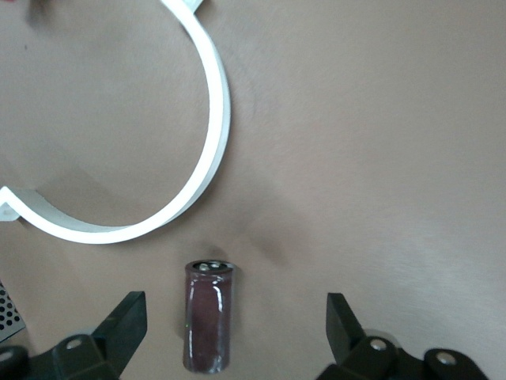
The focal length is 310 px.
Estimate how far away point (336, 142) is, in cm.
18.9
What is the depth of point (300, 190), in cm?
19.3
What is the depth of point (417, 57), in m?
0.18
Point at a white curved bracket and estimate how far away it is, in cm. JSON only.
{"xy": [18, 202], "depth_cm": 18.6}
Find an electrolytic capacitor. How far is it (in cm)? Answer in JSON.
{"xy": [209, 280], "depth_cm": 17.7}
